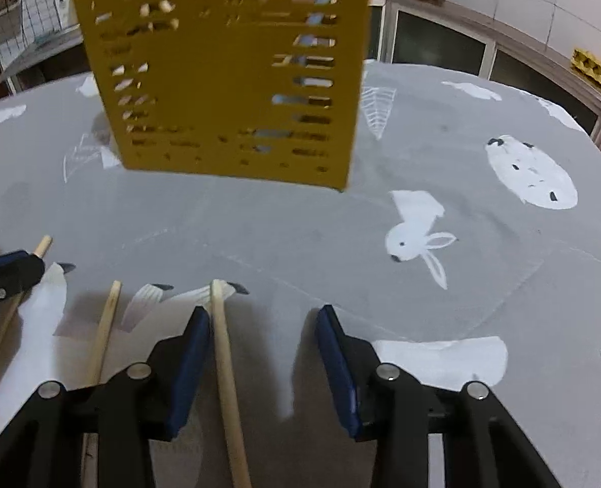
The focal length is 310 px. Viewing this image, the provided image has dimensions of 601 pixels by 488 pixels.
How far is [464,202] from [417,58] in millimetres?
1335

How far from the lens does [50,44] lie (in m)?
0.580

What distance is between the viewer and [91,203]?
0.543 feet

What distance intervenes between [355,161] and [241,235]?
9.2 centimetres

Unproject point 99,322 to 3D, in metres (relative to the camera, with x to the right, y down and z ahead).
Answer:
(-0.091, 0.038, 0.119)

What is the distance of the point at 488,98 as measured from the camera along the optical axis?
0.279 metres

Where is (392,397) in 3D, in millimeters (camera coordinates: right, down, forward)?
(25, 40, 73)

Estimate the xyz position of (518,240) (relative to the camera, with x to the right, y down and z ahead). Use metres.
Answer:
(0.138, 0.000, 0.162)

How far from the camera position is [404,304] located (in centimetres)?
13.6

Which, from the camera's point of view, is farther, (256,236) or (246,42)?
(256,236)

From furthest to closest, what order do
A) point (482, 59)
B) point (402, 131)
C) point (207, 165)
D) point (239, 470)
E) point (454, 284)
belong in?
point (482, 59) > point (402, 131) > point (207, 165) > point (454, 284) > point (239, 470)

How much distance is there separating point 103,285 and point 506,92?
45.9 centimetres

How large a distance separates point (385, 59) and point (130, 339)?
1.548 m

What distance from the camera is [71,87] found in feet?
0.904

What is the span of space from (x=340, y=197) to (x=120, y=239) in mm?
126

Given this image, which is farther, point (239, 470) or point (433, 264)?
point (433, 264)

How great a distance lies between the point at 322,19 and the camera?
0.359 feet

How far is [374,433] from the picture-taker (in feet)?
0.231

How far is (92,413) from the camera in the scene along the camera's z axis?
0.061 meters

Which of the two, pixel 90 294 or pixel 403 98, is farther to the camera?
pixel 403 98

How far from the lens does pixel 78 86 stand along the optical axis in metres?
0.273

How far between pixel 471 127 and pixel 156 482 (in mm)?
320

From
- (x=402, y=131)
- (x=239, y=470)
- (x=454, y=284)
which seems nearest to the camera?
(x=239, y=470)
